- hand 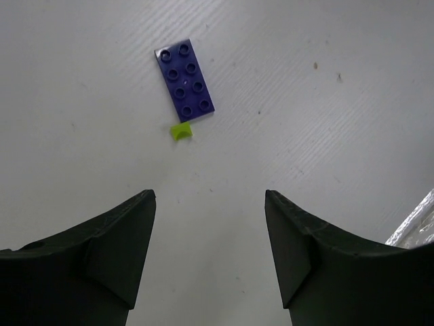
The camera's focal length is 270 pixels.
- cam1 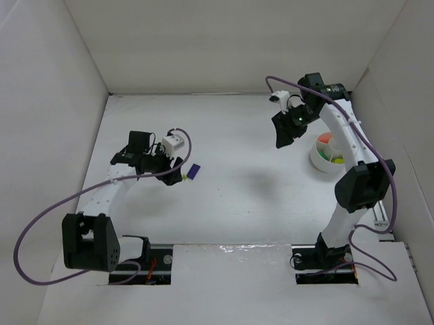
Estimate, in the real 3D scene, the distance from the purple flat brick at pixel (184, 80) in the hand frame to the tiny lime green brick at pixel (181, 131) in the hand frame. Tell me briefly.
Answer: About 4.3 cm, straight-line.
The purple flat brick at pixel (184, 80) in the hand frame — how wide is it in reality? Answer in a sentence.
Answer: I'd say 3.2 cm.
